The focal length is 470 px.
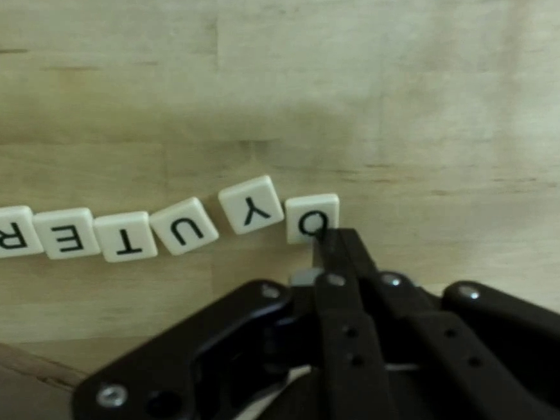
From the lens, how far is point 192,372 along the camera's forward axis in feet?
0.302

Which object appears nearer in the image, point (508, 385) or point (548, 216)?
point (508, 385)

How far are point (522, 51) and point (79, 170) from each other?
141 millimetres

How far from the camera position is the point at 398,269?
0.197m

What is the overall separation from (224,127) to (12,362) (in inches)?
5.54

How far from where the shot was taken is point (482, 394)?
80mm

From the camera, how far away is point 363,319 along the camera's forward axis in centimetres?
10.3

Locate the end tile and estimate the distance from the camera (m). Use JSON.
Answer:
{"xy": [309, 216], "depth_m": 0.170}

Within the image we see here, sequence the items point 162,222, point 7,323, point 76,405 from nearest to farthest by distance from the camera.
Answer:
point 76,405 < point 162,222 < point 7,323

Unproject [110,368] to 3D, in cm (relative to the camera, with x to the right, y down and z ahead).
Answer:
(-3.3, 3.1, 9.0)

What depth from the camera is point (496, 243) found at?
196 millimetres

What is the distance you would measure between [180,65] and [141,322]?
4.37 inches

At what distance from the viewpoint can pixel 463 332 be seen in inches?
3.93

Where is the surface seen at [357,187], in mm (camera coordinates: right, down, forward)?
(27, -8, 169)

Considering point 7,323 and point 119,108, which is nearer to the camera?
point 119,108

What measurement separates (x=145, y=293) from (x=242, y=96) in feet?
0.296

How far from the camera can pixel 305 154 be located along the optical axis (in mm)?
157

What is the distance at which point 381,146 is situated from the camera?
16.0 centimetres
